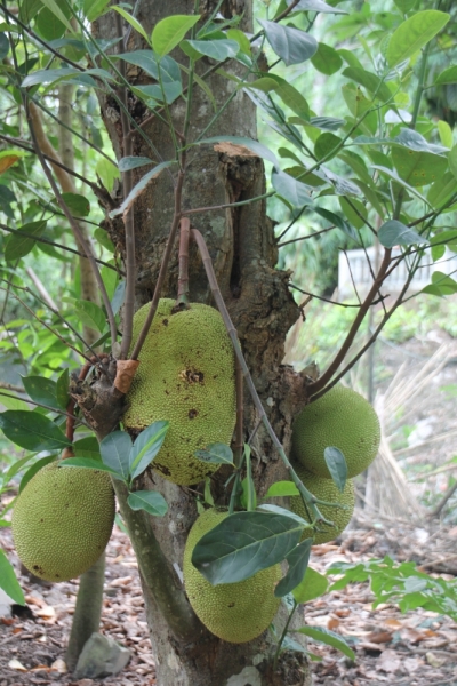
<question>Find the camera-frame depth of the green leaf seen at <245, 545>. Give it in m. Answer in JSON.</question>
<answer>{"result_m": 1.78}</answer>
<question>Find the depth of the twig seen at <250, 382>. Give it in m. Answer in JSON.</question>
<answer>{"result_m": 1.97}</answer>
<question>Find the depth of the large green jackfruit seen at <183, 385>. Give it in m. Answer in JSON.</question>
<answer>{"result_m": 2.08}</answer>
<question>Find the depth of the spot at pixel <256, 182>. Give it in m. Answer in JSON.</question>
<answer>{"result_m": 2.53}</answer>
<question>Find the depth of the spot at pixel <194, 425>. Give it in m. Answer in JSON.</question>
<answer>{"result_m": 2.05}</answer>
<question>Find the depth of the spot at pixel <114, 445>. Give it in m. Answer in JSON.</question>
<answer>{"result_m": 1.98}</answer>
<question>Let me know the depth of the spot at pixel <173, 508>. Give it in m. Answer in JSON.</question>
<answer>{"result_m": 2.35}</answer>
